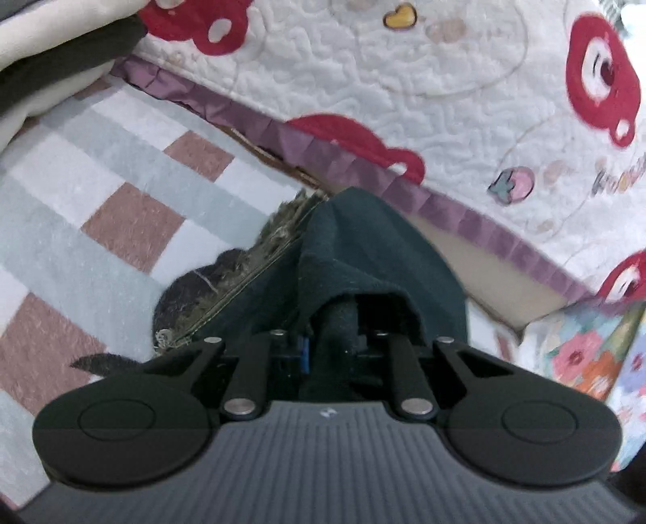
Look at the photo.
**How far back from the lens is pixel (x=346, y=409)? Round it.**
Maybe 0.06 m.

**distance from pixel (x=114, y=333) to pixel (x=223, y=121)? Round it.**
approx 0.30 m

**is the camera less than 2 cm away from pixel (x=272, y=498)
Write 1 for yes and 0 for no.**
0

